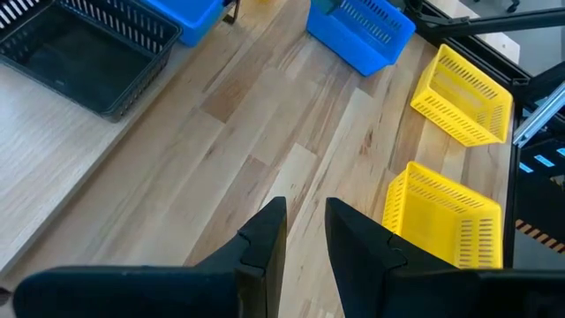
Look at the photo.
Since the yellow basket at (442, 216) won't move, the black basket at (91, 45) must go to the right in the image to meet it.
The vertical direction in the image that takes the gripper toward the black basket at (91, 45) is up.
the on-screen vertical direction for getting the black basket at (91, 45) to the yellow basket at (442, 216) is down
